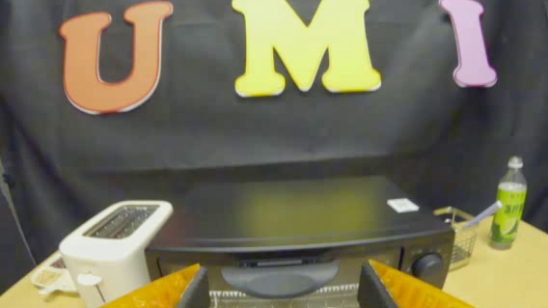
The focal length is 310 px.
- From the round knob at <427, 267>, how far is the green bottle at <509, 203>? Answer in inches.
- approx 13.2 in
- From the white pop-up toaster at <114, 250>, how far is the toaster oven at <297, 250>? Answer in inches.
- approx 8.6 in
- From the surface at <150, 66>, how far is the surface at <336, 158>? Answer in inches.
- approx 19.2 in
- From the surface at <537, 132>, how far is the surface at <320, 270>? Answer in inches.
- approx 35.7 in
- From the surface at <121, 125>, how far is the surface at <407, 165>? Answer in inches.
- approx 26.9 in
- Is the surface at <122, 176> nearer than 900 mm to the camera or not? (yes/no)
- Yes.
